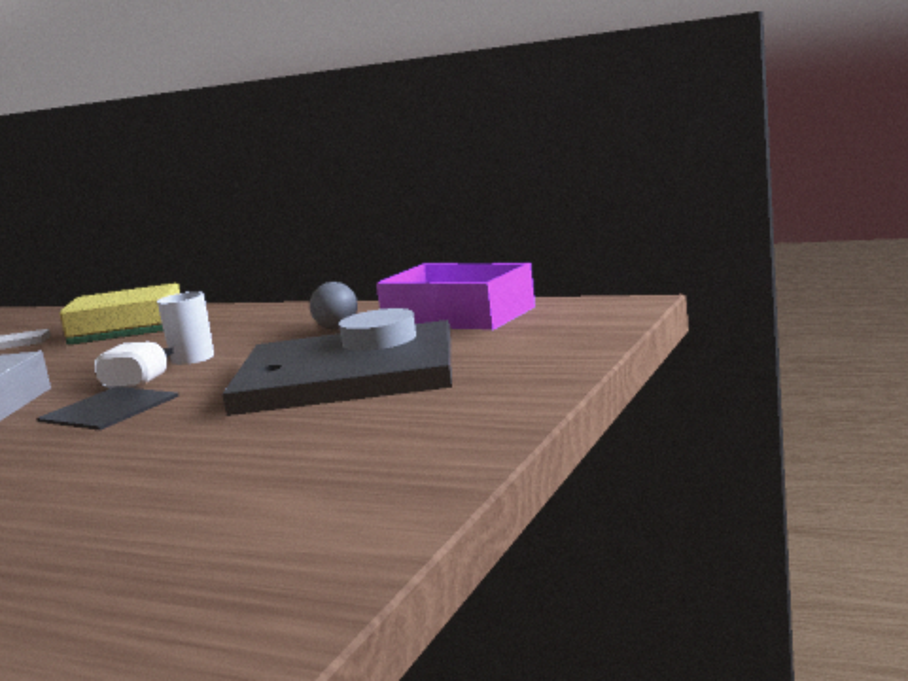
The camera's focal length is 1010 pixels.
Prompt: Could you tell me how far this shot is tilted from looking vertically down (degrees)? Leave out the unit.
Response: 75

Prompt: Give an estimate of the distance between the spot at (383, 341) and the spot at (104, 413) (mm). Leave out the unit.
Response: 174

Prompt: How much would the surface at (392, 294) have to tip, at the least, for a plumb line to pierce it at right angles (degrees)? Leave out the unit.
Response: 89

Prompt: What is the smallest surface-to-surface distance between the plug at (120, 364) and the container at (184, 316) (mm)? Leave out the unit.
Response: 5

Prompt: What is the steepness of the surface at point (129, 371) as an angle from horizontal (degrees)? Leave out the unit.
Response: 90

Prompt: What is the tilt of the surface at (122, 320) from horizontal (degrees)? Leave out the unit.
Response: 88

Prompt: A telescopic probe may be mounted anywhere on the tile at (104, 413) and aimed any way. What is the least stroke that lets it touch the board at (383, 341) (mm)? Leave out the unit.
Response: 42

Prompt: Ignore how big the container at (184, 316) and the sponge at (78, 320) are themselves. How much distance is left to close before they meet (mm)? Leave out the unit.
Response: 96

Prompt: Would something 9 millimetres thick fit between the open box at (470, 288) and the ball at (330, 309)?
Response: yes

